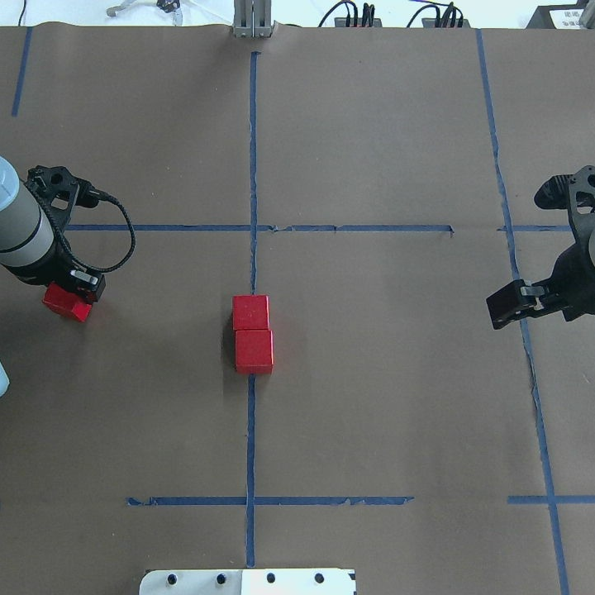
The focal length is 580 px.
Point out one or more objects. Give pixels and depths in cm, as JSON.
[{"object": "red block", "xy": [249, 311], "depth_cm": 79.4}, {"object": "red block from side", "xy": [254, 348], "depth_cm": 77.9}, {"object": "aluminium frame post", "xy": [252, 18], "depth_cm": 99.2}]
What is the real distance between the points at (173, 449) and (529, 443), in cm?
48.4
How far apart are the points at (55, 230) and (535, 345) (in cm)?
66.4
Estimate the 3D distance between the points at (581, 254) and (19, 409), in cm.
71.0
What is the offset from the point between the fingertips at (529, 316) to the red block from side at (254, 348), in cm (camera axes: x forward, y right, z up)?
8.8, -33.1, -4.5
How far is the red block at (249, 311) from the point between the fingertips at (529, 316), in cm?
35.2
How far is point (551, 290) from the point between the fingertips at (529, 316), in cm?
11.5
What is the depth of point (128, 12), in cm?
119.3
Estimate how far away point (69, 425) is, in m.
0.789
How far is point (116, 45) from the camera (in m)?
1.023
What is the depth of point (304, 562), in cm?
72.9
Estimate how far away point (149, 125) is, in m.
0.970
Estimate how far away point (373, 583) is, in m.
0.720
